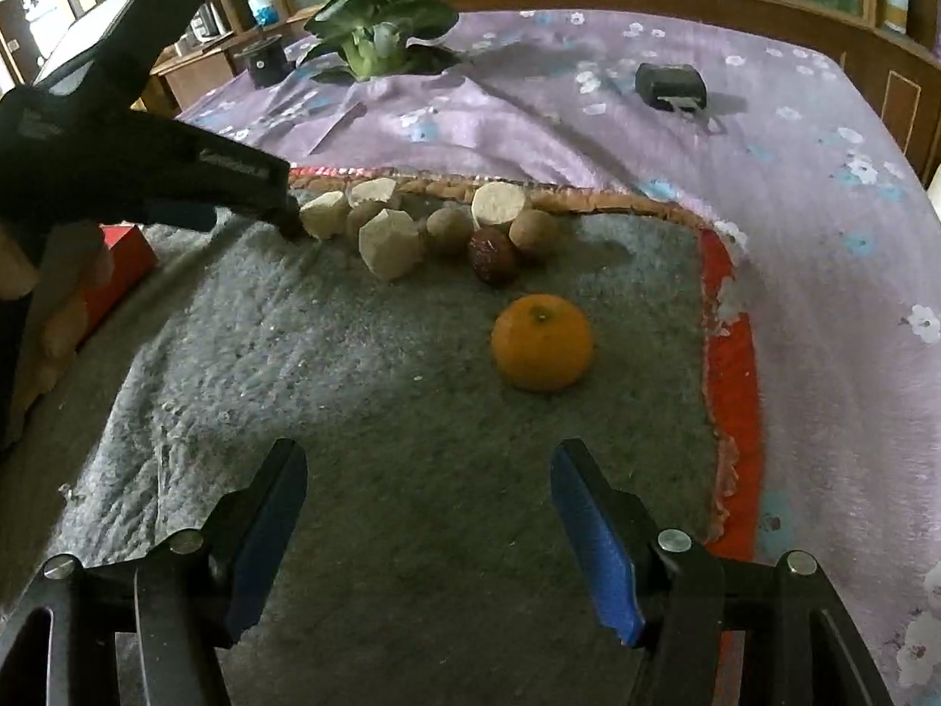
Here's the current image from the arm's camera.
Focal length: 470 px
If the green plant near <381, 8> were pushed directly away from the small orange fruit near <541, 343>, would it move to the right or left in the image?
left
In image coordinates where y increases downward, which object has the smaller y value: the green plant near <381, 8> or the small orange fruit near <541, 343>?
the green plant
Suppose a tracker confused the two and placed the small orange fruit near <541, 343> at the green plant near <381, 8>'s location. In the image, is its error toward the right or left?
left
